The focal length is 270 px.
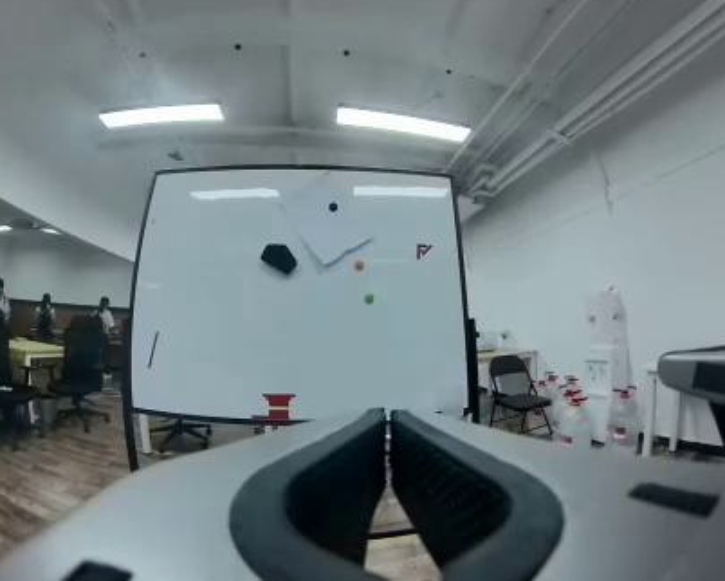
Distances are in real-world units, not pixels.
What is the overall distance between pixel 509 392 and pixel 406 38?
12.467 feet

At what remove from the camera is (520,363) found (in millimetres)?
2515

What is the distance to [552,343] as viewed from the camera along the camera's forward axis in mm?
2688

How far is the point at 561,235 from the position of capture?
262.3 cm

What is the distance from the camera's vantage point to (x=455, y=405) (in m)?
0.88

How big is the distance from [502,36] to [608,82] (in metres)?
1.14

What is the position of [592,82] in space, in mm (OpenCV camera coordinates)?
(2236, -2061, 1713)

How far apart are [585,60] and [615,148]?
961mm

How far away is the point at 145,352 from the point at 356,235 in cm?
86.2

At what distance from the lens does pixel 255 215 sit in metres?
0.93

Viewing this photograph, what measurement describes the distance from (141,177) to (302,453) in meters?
5.00

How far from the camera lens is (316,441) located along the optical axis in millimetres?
82

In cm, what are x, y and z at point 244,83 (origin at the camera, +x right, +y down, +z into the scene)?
(-142.8, -237.6, 259.2)

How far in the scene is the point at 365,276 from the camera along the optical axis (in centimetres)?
92.9

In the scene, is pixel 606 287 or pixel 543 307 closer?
pixel 606 287

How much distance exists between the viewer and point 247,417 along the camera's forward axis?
83.0 cm

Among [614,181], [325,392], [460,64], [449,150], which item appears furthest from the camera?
[449,150]

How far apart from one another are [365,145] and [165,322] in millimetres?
3481

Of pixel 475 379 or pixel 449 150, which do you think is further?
pixel 449 150

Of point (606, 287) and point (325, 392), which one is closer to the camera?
point (325, 392)

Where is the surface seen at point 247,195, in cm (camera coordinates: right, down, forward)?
(-42.6, -34.4, 94.1)

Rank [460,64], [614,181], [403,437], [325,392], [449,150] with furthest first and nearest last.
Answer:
1. [449,150]
2. [460,64]
3. [614,181]
4. [325,392]
5. [403,437]

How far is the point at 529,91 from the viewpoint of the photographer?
2.25 m
